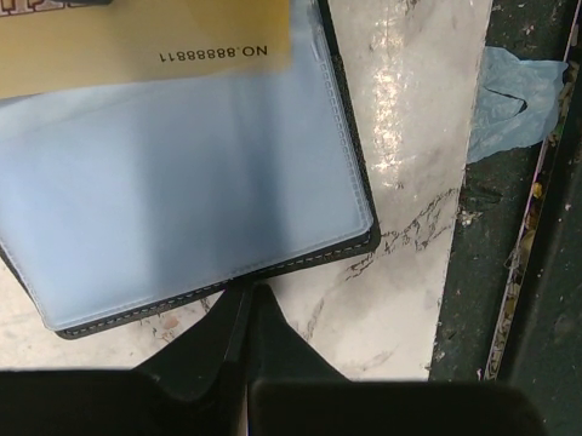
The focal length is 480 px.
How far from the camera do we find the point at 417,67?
11.9 cm

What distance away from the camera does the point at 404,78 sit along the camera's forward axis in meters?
0.120

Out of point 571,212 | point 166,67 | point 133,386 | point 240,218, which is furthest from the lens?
point 571,212

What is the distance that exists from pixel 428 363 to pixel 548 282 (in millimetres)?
49

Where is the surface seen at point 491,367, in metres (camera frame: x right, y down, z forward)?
(0.084, 0.063, 0.199)

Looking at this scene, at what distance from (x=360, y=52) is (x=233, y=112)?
0.111ft

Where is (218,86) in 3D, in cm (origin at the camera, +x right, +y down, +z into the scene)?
(-1.7, -3.0, 10.9)

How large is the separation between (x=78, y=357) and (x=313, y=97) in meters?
0.121

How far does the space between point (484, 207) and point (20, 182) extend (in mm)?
140

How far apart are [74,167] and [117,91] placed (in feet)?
0.074

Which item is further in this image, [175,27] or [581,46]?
[581,46]

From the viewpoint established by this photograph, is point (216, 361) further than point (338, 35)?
No

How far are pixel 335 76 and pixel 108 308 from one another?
3.42 inches

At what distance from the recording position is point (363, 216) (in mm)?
128

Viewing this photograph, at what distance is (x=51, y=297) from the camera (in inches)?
5.03

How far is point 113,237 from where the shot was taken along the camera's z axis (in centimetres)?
12.3

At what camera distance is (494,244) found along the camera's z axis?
170mm

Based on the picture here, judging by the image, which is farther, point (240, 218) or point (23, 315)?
point (23, 315)

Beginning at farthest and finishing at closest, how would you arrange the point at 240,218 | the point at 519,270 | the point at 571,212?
the point at 519,270, the point at 571,212, the point at 240,218

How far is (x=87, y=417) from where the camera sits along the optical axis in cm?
3.0

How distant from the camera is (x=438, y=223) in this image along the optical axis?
14.2cm

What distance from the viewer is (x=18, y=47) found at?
0.096 metres

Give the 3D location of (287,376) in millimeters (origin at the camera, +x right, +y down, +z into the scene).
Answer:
(-1, 26, 76)
